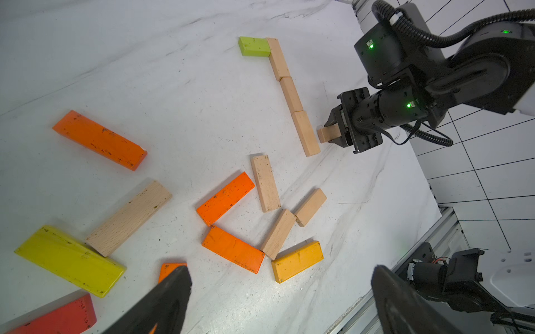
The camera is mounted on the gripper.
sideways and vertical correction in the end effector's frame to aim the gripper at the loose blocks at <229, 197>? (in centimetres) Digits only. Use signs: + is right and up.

-6.8, -7.7

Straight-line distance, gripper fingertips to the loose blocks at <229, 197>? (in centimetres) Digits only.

19.8

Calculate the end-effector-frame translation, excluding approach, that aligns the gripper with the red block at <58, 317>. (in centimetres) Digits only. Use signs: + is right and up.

-21.2, -11.7

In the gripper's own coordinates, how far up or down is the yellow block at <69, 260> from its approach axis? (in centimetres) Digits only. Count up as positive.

-8.0

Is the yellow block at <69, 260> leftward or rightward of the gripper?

left

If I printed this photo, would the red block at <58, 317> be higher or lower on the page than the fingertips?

lower

